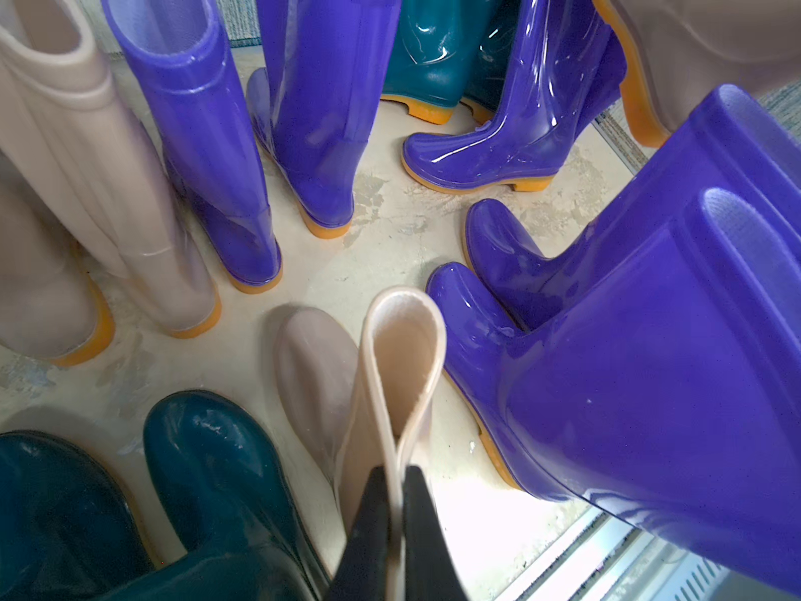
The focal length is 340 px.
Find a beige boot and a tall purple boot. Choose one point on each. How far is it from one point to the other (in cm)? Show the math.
Beige boot: pixel (39, 32), depth ≈ 11.7 cm
Tall purple boot: pixel (170, 34), depth ≈ 13.1 cm
Offset across the image ≈ 3.7 cm
Depth offset = 13.1 − 11.7 = 1.4 cm
Straight-line distance = √(offset across the image² + depth offset²) = √(3.7² + 1.4²) = 4.0 cm
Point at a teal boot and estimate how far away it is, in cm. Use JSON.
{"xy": [442, 28], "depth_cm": 44.5}
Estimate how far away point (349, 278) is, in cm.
40.1
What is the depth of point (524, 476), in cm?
30.4
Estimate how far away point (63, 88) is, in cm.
11.8
